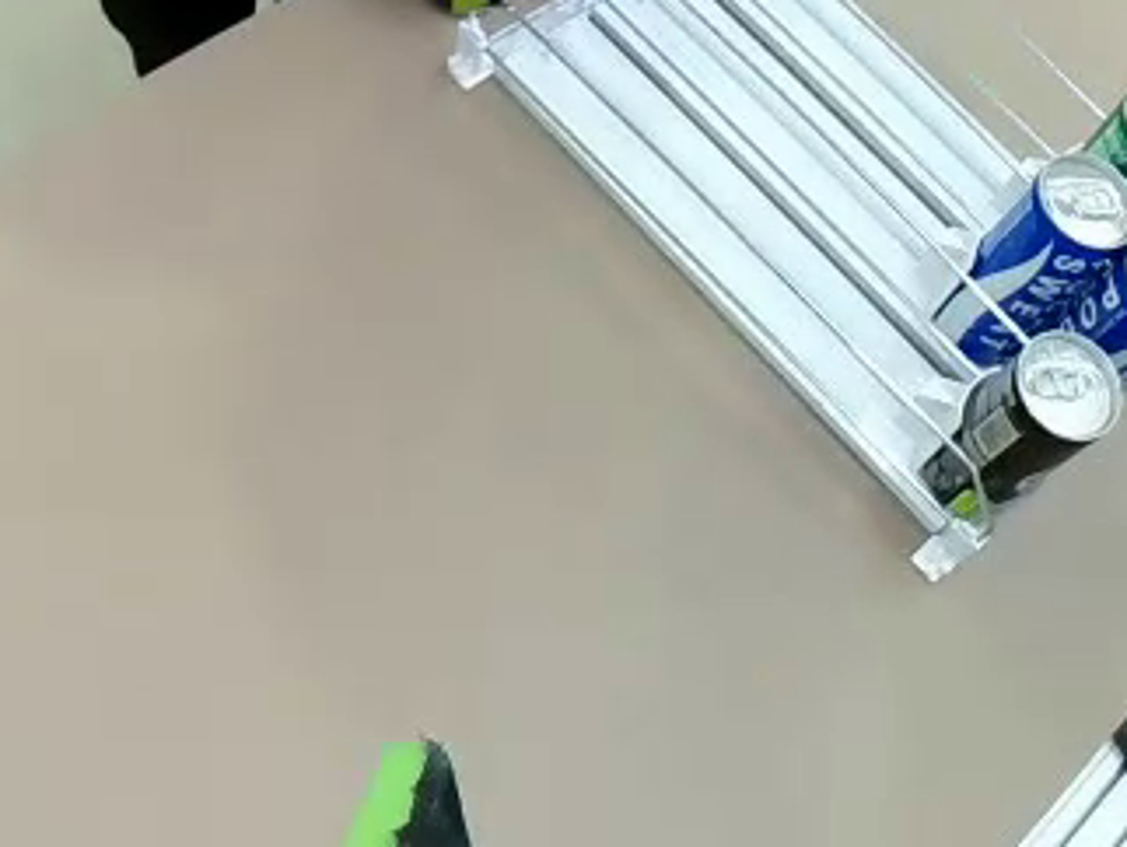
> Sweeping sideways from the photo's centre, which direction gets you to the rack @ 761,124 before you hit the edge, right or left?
right
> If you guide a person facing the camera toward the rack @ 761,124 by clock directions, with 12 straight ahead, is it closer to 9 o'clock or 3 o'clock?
9 o'clock
